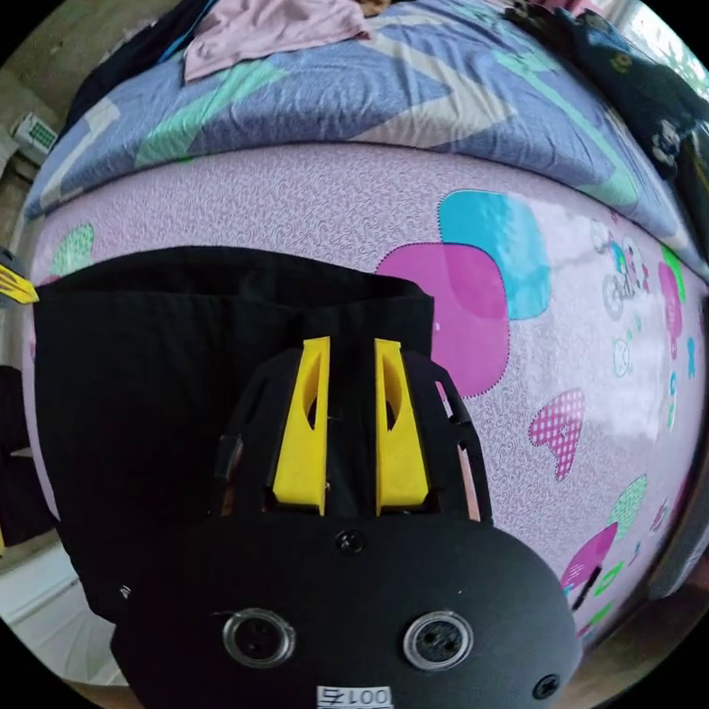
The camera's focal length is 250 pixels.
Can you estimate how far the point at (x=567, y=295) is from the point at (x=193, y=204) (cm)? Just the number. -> 41.8
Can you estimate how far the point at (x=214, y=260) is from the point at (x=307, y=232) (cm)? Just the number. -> 8.9
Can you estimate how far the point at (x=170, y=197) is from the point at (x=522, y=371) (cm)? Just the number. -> 41.7
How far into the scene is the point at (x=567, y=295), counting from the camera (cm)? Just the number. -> 21.7
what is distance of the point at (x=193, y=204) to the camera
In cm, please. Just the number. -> 20.7
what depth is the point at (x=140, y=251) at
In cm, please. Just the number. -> 20.0
